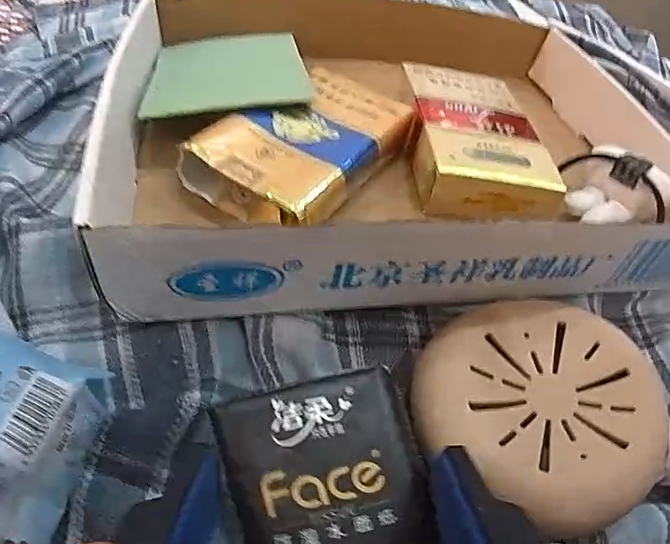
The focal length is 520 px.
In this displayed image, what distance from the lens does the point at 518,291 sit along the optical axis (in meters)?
0.168

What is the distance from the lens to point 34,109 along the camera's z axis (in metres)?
0.204

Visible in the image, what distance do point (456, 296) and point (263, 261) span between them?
6.6 centimetres

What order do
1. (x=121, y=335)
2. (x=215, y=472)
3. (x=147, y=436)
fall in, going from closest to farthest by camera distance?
1. (x=215, y=472)
2. (x=147, y=436)
3. (x=121, y=335)

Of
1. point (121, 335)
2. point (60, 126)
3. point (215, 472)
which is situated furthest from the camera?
point (60, 126)

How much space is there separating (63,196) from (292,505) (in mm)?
152

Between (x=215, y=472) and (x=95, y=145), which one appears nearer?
(x=215, y=472)

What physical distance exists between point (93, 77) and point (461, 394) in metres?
0.235

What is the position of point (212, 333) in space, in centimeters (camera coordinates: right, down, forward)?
(-3.7, 1.8, 15.0)

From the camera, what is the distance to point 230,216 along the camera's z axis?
0.179 m

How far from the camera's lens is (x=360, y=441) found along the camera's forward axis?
0.380ft

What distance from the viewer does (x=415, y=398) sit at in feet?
0.456

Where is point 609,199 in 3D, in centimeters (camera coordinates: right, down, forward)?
(12.0, -3.4, 20.2)

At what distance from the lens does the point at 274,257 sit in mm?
133

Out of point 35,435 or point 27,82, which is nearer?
point 35,435

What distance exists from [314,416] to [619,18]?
1.632m

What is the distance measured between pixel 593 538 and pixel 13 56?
355mm

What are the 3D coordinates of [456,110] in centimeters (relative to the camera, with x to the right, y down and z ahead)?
(5.2, -7.0, 21.0)

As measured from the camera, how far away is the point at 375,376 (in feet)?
0.414

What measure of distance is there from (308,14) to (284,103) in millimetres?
96

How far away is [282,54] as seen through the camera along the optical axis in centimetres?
22.8

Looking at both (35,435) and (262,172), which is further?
(262,172)

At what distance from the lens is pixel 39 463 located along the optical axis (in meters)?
0.097
